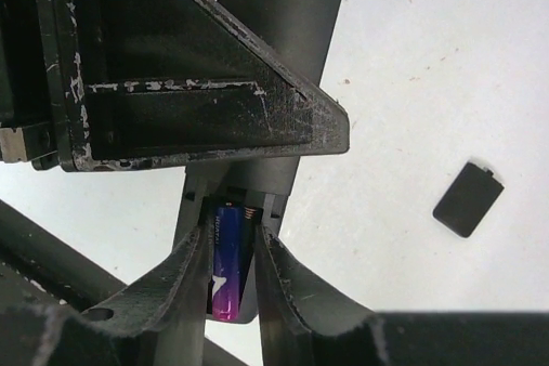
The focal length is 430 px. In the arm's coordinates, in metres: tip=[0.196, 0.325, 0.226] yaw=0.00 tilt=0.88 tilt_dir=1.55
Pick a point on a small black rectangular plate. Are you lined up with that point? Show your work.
Small black rectangular plate: at (473, 193)
Going straight down, the gripper lands at: (230, 229)
Error right in the picture ≈ 0.215 m
Error up in the picture ≈ 0.006 m
Picture right, in the arm's axes = (cos(yaw), sin(yaw)) = (cos(0.00), sin(0.00)) = (1.000, 0.000)
Picture up, in the arm's axes = (-sin(yaw), cos(yaw)) = (0.000, 1.000)
Move = error right * picture right + error up * picture up = 0.215 * (1.000, 0.000) + 0.006 * (0.000, 1.000) = (0.215, 0.006) m
Goal = tip + move = (0.196, 0.325) + (0.215, 0.006) = (0.411, 0.331) m
Distance to move = sqrt(0.215^2 + 0.006^2) = 0.215 m
Lined up (within 0.02 m)? 0.215 >= 0.02, so no
